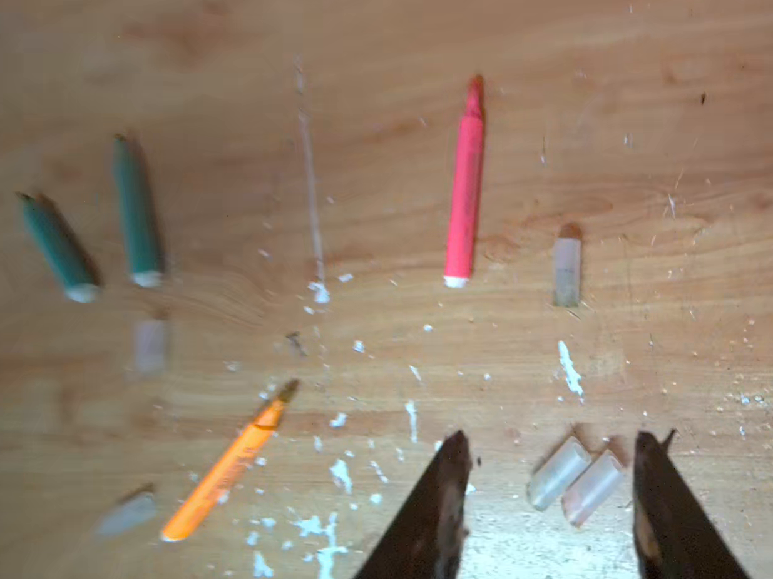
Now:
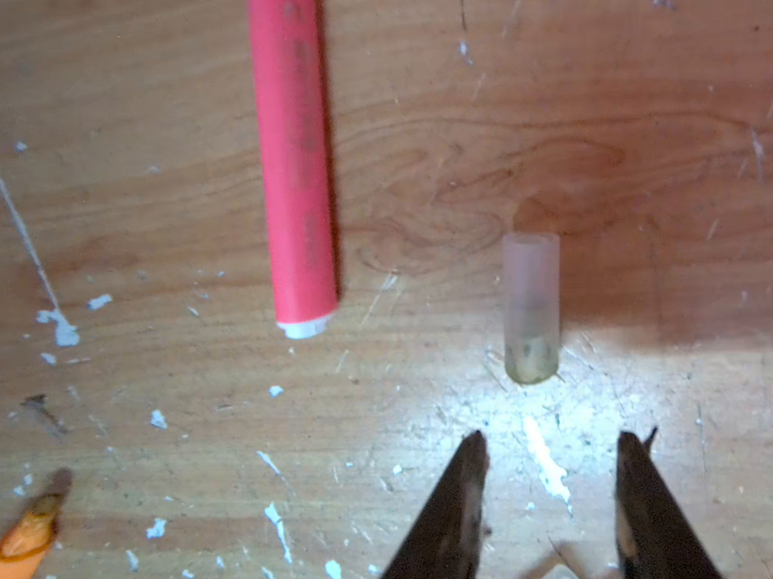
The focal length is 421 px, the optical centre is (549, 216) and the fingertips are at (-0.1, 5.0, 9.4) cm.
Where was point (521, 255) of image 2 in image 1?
[562, 246]
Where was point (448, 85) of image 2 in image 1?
[534, 174]
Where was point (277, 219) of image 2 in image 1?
[453, 227]
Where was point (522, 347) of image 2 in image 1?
[561, 290]
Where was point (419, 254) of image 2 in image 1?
[513, 252]
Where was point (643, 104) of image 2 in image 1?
[620, 183]
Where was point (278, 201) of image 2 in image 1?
[455, 220]
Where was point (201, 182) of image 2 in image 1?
[412, 216]
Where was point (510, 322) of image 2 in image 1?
[555, 279]
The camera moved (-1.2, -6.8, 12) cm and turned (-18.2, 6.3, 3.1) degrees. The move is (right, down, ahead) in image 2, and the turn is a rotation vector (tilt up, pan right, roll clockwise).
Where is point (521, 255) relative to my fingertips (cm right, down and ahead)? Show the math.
Match in image 1: (562, 246)
Lens distortion: small
Without the rotation = (562, 246) rotated by (18.2, -6.3, -3.1) degrees = (513, 110)
Disparity in y = 110 - 255 = -145 px
Pixels from centre = 110 - 216 = -106 px
Depth = (focal length × move down - pixels from centre × move ahead) / disparity = (421 × (-6.8) - (-106) × 12) / (-145) = (-2862.8 - (-1272)) / (-145) = -1590.8 / (-145) = 11.0 cm
Right of the camera = (x - centre x) × depth / focal length = (521 - 549) × 11.0 / 421 = -0.7 cm
Down from the camera = (y - centre y) × depth / focal length = (255 - 216) × 11.0 / 421 = 1.0 cm
Offset = (right, down, depth) - fingertips = (-0.7, 1.0, 11.0) - (-0.1, 5.0, 9.4) = (-0.6, -4.0, 1.6) cm
Is that point where the fingertips would close? no
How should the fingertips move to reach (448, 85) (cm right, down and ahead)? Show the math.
Match in image 1: (534, 174)
Lens distortion: small
Without the rotation = (534, 174) rotated by (18.2, -6.3, -3.1) degrees = (477, 30)
Disparity in y = 30 - 85 = -55 px
Pixels from centre = 30 - 216 = -186 px
Depth = (focal length × move down - pixels from centre × move ahead) / disparity = (421 × (-6.8) - (-186) × 12) / (-55) = (-2862.8 - (-2232)) / (-55) = -630.8 / (-55) = 11.5 cm
Right of the camera ≈ -2.8 cm
Down from the camera ≈ -3.4 cm
Offset = (right, down, depth) - fingertips = (-2.8, -3.4, 11.5) - (-0.1, 5.0, 9.4) = (-2.7, -8.4, 2.1) cm
Is that point where the fingertips would close? no
